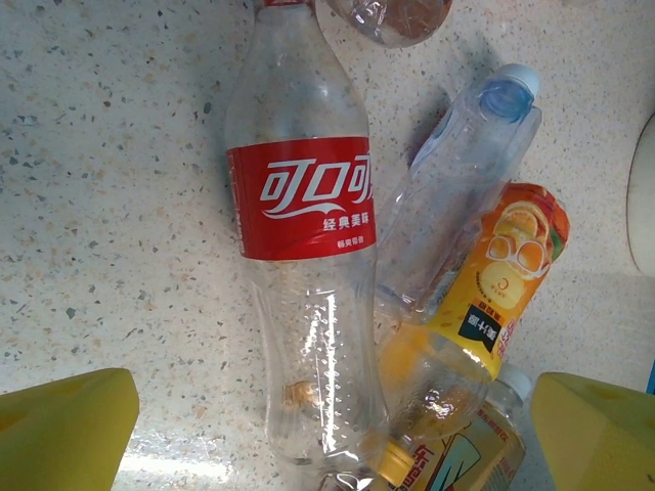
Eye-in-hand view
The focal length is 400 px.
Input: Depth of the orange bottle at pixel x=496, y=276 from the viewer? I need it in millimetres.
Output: 237 mm
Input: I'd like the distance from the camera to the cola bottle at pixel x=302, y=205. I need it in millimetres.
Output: 150 mm
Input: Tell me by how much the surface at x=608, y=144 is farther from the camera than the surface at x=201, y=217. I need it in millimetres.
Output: 238 mm
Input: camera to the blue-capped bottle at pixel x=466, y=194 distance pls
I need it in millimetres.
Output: 252 mm
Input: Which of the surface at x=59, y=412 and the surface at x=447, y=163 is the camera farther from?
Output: The surface at x=447, y=163
